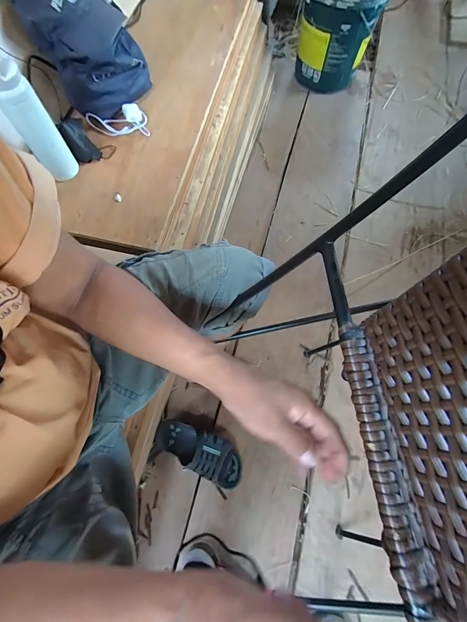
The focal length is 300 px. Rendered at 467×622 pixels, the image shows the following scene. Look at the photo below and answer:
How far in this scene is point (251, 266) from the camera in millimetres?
430

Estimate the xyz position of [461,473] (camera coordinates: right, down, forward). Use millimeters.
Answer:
(140, 100, 182)

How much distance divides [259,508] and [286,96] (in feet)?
4.973

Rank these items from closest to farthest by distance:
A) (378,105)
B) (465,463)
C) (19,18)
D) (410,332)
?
(465,463)
(410,332)
(19,18)
(378,105)

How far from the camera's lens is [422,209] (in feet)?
3.464

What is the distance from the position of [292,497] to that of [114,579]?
58.5 cm

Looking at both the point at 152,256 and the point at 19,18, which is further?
the point at 19,18

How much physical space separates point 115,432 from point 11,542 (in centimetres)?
16.0

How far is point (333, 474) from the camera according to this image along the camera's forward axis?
286 mm

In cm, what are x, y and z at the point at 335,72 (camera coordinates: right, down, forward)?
(41.2, -97.0, 122.0)

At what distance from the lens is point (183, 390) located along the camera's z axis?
0.844 metres

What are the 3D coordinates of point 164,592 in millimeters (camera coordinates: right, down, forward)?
(-53, 215, 226)

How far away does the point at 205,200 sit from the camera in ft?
2.696

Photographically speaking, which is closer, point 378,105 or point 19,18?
point 19,18

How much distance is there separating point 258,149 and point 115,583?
1.291 meters

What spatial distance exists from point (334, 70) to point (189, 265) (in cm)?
129.9

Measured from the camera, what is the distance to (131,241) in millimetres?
639

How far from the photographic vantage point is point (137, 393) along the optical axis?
0.464 metres

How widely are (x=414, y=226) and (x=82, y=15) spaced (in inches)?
41.52

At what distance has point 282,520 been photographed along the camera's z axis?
704 millimetres

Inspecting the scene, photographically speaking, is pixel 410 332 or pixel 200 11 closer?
pixel 410 332

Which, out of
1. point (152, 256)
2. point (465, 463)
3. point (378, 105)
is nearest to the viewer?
point (465, 463)

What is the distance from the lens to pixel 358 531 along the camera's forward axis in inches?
26.41
